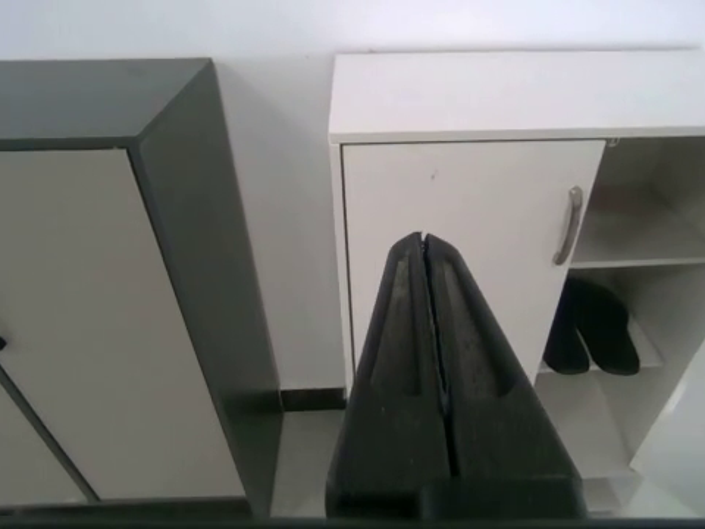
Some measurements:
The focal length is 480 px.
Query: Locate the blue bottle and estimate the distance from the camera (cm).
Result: Not in frame.
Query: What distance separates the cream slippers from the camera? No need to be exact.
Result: Not in the image.
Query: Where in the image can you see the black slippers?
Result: (595, 326)
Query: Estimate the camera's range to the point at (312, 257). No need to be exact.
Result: 95 cm.
